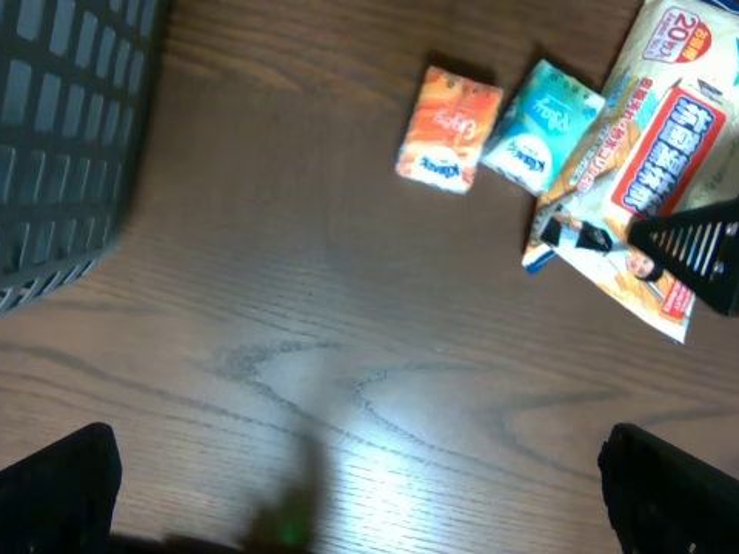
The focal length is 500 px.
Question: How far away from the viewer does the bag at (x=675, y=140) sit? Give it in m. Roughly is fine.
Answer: ~0.32 m

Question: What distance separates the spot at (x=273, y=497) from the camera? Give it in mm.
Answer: ~404 mm

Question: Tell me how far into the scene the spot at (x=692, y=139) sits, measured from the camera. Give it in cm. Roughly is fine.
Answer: ~32 cm

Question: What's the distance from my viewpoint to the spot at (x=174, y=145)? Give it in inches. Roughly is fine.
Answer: ~15 in

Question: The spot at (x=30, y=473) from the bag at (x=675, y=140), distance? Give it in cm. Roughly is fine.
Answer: ~37 cm

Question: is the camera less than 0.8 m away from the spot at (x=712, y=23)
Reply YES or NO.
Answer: YES

